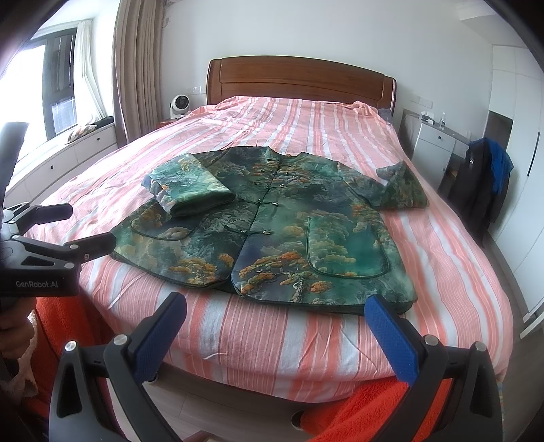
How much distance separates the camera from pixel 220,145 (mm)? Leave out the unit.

822

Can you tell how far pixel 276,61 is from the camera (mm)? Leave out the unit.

1533

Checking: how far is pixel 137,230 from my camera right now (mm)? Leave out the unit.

321

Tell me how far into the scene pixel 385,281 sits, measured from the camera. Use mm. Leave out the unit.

269

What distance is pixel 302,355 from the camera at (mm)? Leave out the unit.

223

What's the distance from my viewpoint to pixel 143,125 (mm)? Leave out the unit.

1917

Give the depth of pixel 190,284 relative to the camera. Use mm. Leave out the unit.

257

